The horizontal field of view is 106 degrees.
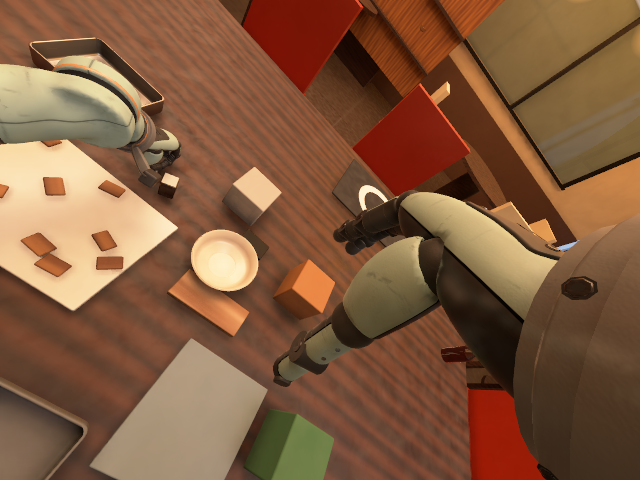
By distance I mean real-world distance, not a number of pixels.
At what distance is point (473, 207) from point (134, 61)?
2.436 ft

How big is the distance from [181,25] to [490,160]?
4867 millimetres

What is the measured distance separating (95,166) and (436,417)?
945 millimetres

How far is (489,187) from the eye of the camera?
8.630 ft

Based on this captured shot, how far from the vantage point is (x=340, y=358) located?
1.785 ft

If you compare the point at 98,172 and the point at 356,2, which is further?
the point at 356,2

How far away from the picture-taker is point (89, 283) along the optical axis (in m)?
0.334

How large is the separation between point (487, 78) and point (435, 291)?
15.784ft

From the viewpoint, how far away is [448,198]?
9.2cm

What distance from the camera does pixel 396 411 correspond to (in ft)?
1.905

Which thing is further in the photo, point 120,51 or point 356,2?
point 356,2

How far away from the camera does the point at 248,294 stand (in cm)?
47.4

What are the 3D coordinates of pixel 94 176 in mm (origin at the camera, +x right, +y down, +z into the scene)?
(-362, -102, 388)

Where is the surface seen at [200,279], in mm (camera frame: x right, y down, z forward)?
(-198, 66, 401)

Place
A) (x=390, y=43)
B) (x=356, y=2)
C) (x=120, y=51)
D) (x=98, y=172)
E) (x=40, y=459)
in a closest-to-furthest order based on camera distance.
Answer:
(x=40, y=459) < (x=98, y=172) < (x=120, y=51) < (x=356, y=2) < (x=390, y=43)

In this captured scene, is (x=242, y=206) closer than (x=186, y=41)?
Yes

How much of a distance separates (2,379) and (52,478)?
11.9 cm

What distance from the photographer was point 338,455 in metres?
0.455

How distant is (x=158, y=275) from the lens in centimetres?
39.5

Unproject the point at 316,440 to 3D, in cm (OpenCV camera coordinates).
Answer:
(-0.5, 29.4, 35.4)

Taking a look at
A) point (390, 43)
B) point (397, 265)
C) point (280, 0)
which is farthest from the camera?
point (390, 43)

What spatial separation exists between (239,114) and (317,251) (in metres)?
0.431

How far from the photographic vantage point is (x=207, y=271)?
1.417 feet
